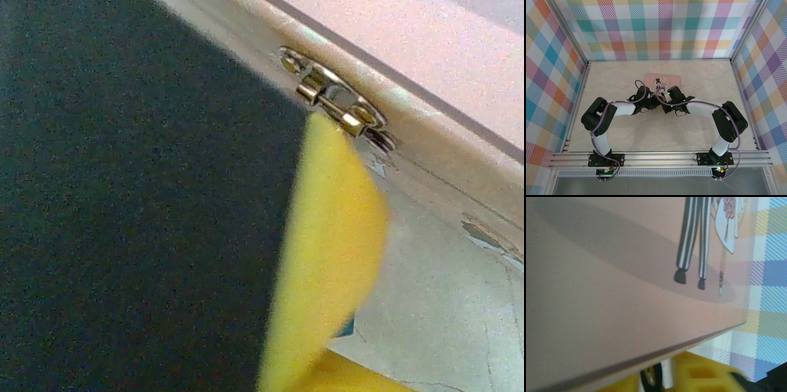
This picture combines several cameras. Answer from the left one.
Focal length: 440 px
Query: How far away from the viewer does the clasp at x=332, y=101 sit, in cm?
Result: 9.2 centimeters
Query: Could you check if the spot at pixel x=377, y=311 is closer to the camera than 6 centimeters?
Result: no
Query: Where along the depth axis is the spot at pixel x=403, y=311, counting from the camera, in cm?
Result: 13.3 centimeters
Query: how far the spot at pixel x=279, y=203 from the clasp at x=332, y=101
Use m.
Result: 0.052 meters
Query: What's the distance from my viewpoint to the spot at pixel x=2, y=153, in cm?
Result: 3.2 centimeters
